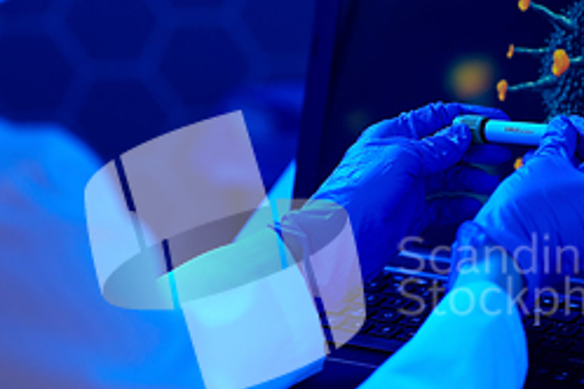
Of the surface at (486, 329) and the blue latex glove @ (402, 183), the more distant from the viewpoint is the blue latex glove @ (402, 183).
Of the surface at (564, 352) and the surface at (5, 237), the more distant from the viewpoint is the surface at (564, 352).
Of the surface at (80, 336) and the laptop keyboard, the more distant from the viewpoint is the laptop keyboard.
